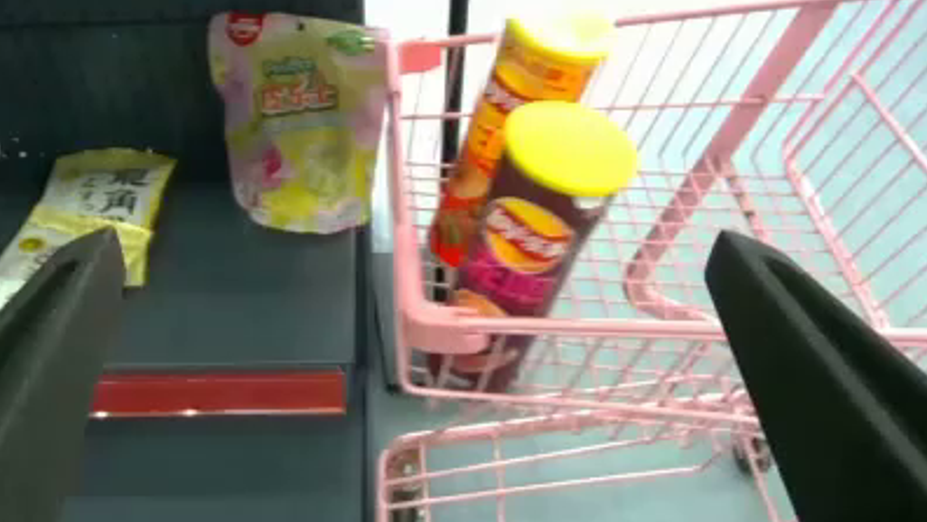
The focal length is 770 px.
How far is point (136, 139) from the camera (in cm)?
83.7
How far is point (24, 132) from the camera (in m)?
0.83
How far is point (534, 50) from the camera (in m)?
0.47
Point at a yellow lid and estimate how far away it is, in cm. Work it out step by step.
Pixel: (572, 36)
Endpoints: (513, 38), (612, 38)
Apparent span = 612 - 513 = 99 px
True span ≈ 6.0 cm
Distance from the camera = focal length * true span / apparent span = 770 * 6.0 / 99 = 46.7 cm
